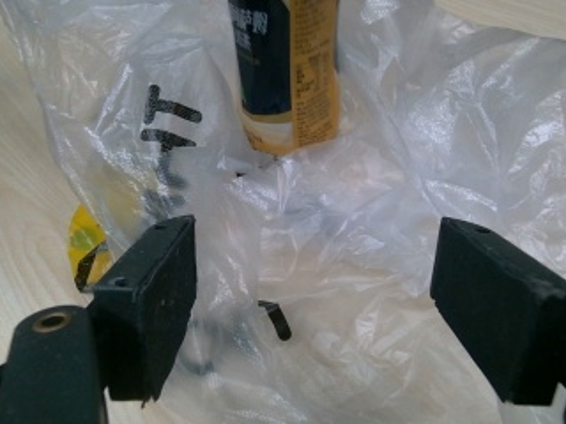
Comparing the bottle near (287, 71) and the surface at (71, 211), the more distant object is the surface at (71, 211).
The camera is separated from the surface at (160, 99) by 7 inches.
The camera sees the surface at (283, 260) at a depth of 7 inches.
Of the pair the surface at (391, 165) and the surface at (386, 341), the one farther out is the surface at (391, 165).
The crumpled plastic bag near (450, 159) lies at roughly 7 inches from the camera.
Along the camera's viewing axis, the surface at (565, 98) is 7 inches out.
